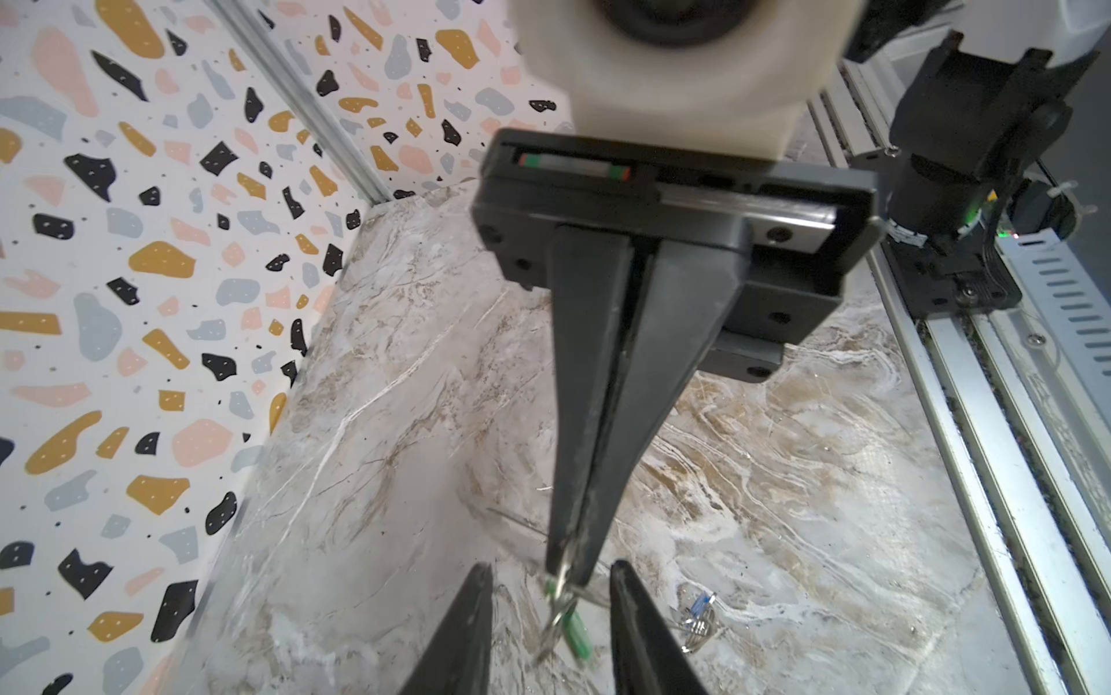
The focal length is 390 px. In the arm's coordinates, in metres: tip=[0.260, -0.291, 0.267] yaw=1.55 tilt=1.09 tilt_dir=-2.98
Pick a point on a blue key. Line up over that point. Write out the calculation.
Blue key: at (701, 604)
Going straight down, the gripper lands at: (658, 629)
Gap right in the picture ≈ 0.034 m
Gap up in the picture ≈ 0.014 m
Picture right, in the arm's axes = (cos(yaw), sin(yaw)) = (cos(1.55), sin(1.55)) = (0.021, 1.000)
Picture up, in the arm's axes = (-sin(yaw), cos(yaw)) = (-1.000, 0.021)
Move = gap right × picture right + gap up × picture up = 0.034 × (0.021, 1.000) + 0.014 × (-1.000, 0.021) = (-0.013, 0.034) m
New position = tip + move = (0.260, -0.291) + (-0.013, 0.034) = (0.247, -0.257) m
Distance to move = √((-0.013)² + 0.034²) = 0.036 m
Already lined up (within 0.02 m)? 0.036 ≥ 0.02, so no
